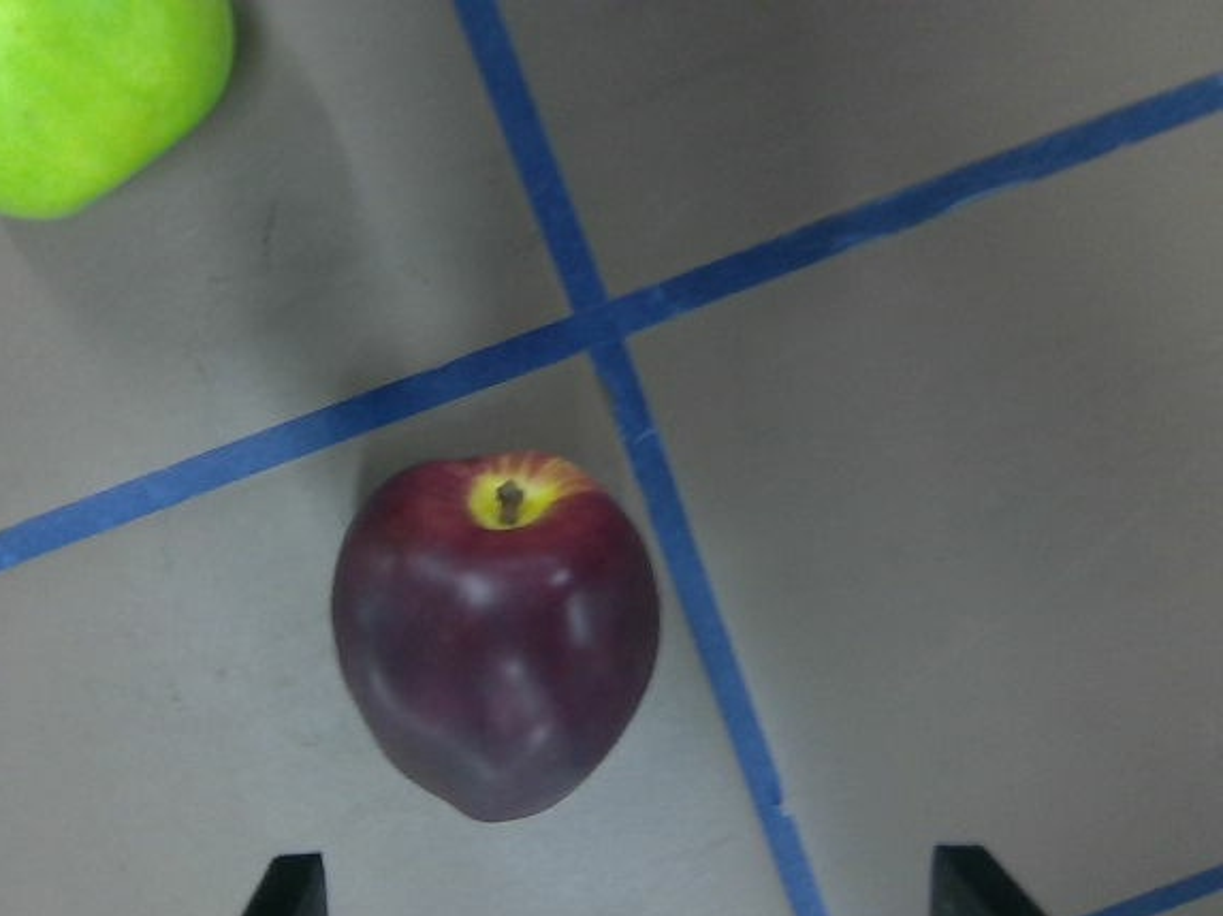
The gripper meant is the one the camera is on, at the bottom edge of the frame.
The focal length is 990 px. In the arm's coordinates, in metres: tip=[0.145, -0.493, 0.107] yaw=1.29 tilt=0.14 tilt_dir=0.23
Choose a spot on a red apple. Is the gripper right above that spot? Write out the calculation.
Red apple: pixel (494, 596)
Going straight down, the gripper lands at: (584, 710)
Error right in the image ≈ -0.019 m
Error up in the image ≈ 0.027 m
Image right, in the arm's axes = (cos(yaw), sin(yaw)) = (cos(1.29), sin(1.29)) = (0.277, 0.961)
Image up, in the arm's axes = (-sin(yaw), cos(yaw)) = (-0.961, 0.277)
Move = error right × image right + error up × image up = -0.019 × (0.277, 0.961) + 0.027 × (-0.961, 0.277) = (-0.031, -0.011) m
Target = tip + move = (0.145, -0.493) + (-0.031, -0.011) = (0.114, -0.504) m
Distance to move = √((-0.031)² + (-0.011)²) = 0.033 m
Lined up (within 0.02 m)? 0.033 ≥ 0.02, so no
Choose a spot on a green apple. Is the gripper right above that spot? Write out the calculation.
Green apple: pixel (20, 107)
Going straight down, the gripper lands at: (584, 710)
Error right in the image ≈ -0.102 m
Error up in the image ≈ 0.126 m
Image right, in the arm's axes = (cos(yaw), sin(yaw)) = (cos(1.29), sin(1.29)) = (0.277, 0.961)
Image up, in the arm's axes = (-sin(yaw), cos(yaw)) = (-0.961, 0.277)
Move = error right × image right + error up × image up = -0.102 × (0.277, 0.961) + 0.126 × (-0.961, 0.277) = (-0.149, -0.063) m
Target = tip + move = (0.145, -0.493) + (-0.149, -0.063) = (-0.004, -0.556) m
Distance to move = √((-0.149)² + (-0.063)²) = 0.162 m
Lined up (within 0.02 m)? 0.162 ≥ 0.02, so no
